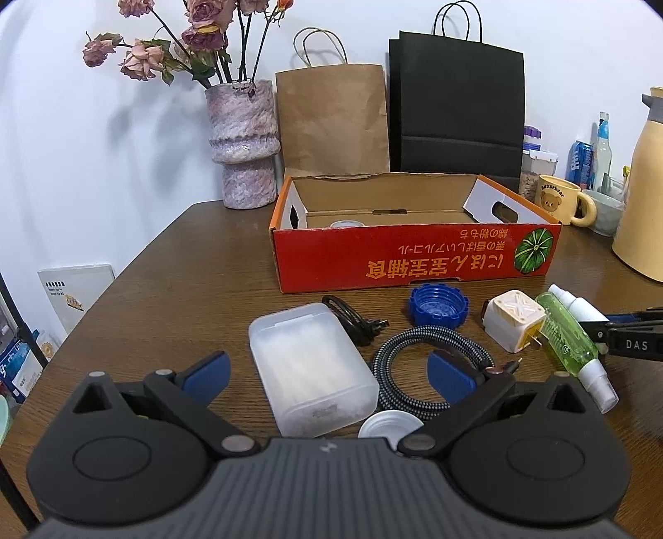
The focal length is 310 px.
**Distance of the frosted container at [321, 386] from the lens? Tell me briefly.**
Roughly 17.0 centimetres from the viewpoint.

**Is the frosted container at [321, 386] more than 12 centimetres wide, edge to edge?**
no

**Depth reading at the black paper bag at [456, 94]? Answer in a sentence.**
It's 44.9 centimetres away.

